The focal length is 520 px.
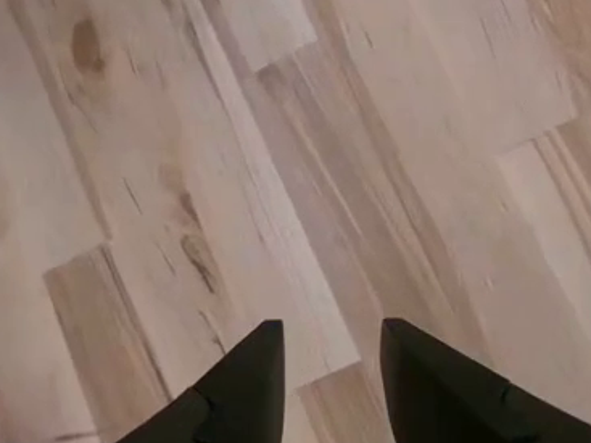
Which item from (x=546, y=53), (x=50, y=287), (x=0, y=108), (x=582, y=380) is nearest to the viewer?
(x=582, y=380)

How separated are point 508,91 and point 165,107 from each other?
163mm

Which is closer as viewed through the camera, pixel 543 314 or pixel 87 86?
pixel 543 314

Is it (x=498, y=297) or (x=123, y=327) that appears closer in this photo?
(x=498, y=297)

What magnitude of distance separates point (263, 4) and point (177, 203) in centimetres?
10.8

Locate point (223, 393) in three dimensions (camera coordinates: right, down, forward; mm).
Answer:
(-10, 24, 71)

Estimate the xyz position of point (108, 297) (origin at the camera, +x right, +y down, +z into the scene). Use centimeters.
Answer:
(-9.3, 3.8, 25.8)

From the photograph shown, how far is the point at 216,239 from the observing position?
0.252 m

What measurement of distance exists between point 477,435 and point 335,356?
0.570 ft

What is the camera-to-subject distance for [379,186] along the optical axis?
0.792 feet

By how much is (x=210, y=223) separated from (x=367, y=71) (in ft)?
0.338

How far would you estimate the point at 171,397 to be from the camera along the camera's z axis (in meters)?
0.245

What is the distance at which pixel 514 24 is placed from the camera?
0.790 ft

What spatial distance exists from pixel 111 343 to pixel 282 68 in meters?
0.158

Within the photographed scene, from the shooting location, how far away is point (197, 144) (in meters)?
0.262

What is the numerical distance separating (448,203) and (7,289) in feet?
0.739

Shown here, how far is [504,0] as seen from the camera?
243 mm

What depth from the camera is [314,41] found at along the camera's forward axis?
0.258 meters

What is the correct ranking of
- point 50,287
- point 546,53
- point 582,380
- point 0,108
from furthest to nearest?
point 0,108 > point 50,287 > point 546,53 > point 582,380

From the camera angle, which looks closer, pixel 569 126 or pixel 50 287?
pixel 569 126

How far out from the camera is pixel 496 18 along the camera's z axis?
9.57 inches

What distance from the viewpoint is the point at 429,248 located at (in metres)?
0.233

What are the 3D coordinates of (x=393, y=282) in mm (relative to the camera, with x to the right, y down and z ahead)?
(43, 27, 233)
